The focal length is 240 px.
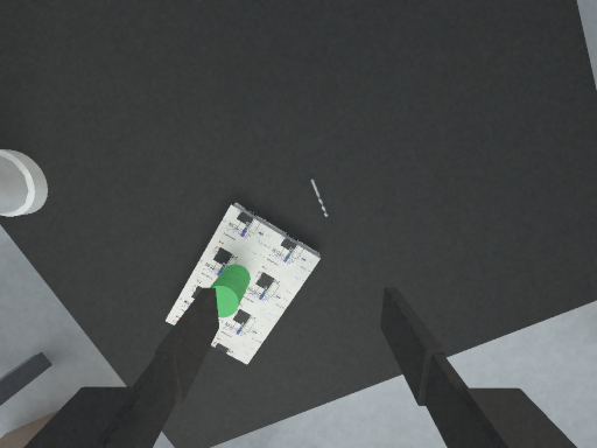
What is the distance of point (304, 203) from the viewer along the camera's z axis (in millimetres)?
342

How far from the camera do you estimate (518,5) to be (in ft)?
0.933

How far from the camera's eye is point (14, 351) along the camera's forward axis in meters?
1.385

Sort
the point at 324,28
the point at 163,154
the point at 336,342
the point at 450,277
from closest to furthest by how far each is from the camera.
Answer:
the point at 324,28 → the point at 163,154 → the point at 450,277 → the point at 336,342

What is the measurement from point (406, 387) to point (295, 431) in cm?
70.9

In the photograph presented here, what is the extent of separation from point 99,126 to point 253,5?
25.1cm

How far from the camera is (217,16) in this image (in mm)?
294

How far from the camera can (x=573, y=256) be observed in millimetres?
350

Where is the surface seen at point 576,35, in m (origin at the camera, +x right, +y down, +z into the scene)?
(0.331, -0.224, 0.290)

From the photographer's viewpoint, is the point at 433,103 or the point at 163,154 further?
the point at 163,154

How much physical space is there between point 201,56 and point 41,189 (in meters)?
0.287

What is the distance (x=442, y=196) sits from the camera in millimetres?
336

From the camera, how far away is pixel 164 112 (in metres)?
0.320

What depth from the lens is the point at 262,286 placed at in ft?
1.139

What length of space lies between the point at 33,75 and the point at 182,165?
21.4cm

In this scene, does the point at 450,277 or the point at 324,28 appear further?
the point at 450,277

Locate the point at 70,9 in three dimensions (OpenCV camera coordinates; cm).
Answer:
(-27.7, -26.0, 29.6)
